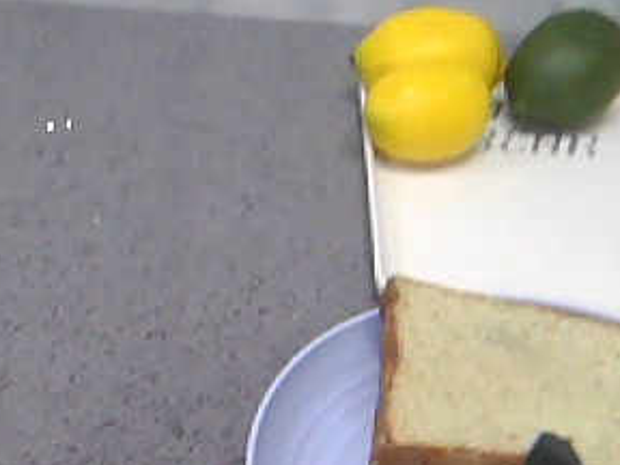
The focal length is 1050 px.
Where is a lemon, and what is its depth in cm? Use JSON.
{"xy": [429, 106], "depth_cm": 57.2}
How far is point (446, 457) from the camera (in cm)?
34.0
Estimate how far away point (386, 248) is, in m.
0.54
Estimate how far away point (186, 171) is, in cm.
59.0
